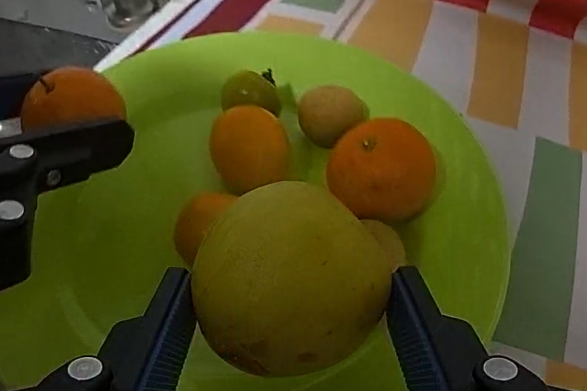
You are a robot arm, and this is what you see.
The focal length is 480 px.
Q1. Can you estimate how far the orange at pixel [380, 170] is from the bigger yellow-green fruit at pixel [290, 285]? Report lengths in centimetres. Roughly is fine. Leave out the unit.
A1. 8

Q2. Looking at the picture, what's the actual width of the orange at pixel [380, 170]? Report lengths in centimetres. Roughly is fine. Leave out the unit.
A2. 4

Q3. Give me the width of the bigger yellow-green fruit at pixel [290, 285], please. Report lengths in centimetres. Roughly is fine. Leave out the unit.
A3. 5

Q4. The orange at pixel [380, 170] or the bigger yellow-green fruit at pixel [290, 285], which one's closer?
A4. bigger yellow-green fruit

